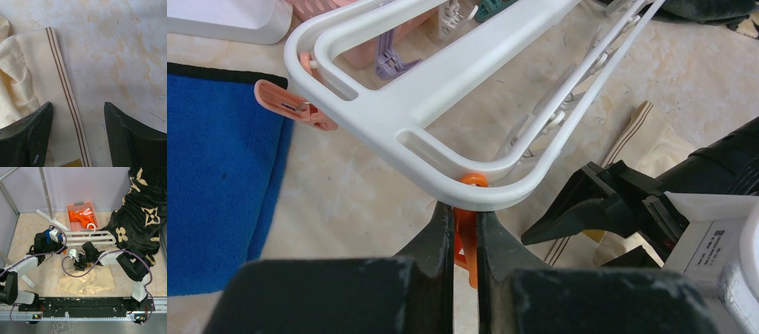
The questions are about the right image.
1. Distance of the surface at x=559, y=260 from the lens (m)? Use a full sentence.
The range from the camera to the surface at x=559, y=260 is 0.266 m.
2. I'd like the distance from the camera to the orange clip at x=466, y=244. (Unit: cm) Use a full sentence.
The orange clip at x=466, y=244 appears at a camera distance of 12.8 cm.
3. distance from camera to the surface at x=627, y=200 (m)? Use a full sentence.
Relative to the camera, the surface at x=627, y=200 sits at a depth of 0.200 m.
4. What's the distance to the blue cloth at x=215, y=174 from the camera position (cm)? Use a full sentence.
The distance from the camera to the blue cloth at x=215, y=174 is 19.8 cm.
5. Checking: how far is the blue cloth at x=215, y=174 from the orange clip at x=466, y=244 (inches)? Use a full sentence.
Between the blue cloth at x=215, y=174 and the orange clip at x=466, y=244, the distance is 7.2 in.
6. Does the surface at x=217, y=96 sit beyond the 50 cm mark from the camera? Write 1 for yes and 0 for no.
0
